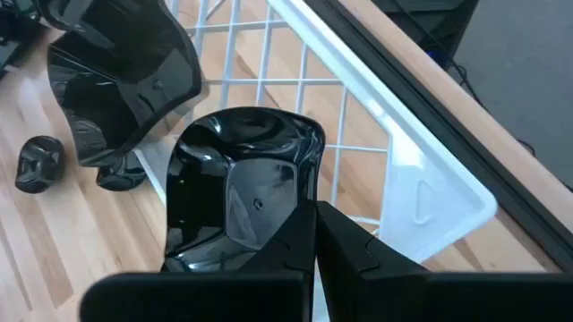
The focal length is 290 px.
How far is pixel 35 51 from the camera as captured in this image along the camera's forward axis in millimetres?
477

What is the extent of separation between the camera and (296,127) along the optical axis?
13.3 centimetres

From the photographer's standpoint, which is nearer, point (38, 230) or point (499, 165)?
point (499, 165)

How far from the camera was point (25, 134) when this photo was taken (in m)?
0.47

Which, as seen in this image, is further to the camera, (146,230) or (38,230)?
(38,230)

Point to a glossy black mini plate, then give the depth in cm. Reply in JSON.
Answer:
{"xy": [239, 187], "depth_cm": 13.3}

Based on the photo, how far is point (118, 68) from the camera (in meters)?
0.18

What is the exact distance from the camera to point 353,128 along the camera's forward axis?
296 mm

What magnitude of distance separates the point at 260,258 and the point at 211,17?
1.247 ft

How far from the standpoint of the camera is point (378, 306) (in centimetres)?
5.0

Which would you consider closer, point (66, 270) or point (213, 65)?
point (213, 65)

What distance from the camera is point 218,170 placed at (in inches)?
5.28

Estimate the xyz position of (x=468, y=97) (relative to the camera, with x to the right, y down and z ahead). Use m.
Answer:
(0.162, -0.058, 0.258)

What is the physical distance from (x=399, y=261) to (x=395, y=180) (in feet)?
0.28

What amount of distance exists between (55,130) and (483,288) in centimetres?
56.5

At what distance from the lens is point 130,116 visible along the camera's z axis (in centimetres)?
17.6

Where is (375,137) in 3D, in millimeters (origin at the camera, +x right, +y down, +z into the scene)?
(88, -25, 288)

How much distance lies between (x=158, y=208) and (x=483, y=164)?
14.12 inches
